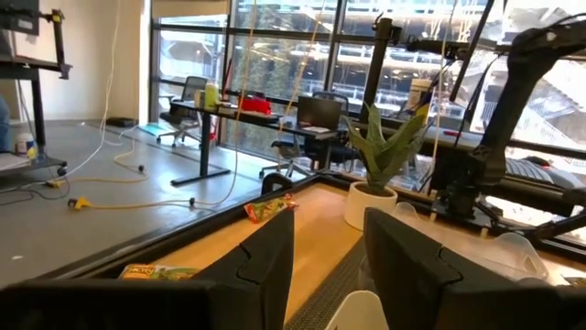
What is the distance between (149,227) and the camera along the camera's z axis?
207.5 centimetres

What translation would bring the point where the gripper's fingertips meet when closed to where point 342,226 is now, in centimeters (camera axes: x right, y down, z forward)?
(8.4, 9.8, 48.2)

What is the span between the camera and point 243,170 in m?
3.549

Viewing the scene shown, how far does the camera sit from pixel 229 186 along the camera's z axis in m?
3.044

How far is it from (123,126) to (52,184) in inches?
89.25

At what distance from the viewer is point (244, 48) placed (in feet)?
12.404

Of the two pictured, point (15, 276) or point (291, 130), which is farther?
point (291, 130)

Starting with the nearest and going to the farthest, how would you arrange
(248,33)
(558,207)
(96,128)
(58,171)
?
(558,207) < (58,171) < (248,33) < (96,128)

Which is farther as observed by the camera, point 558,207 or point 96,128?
point 96,128

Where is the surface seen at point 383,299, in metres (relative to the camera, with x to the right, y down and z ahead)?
(0.026, 0.039, 0.087)

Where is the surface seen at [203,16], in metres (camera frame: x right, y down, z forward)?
(-1.237, -2.029, 3.962)

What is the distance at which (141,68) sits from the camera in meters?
4.308

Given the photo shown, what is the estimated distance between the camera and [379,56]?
1.115m

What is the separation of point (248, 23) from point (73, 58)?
2.355 meters

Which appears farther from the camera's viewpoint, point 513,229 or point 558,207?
point 558,207

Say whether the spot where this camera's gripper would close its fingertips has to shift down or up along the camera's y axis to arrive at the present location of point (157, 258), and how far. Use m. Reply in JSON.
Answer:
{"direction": "down", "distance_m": 0.104}

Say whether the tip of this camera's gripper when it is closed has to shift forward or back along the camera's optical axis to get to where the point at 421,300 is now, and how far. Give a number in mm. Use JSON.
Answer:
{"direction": "back", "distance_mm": 46}

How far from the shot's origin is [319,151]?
250.1 cm

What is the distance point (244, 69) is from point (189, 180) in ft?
5.395

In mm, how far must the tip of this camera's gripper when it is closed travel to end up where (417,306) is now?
48

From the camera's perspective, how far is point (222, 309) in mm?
39

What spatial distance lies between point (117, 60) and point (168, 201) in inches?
113.72

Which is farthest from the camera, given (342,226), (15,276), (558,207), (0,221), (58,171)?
(58,171)

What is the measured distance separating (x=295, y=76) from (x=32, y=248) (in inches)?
112.85

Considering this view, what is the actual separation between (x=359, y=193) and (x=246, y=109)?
209.0 centimetres

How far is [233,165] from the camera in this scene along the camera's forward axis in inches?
143.23

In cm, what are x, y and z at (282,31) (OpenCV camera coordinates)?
(-15.8, -162.7, 352.9)
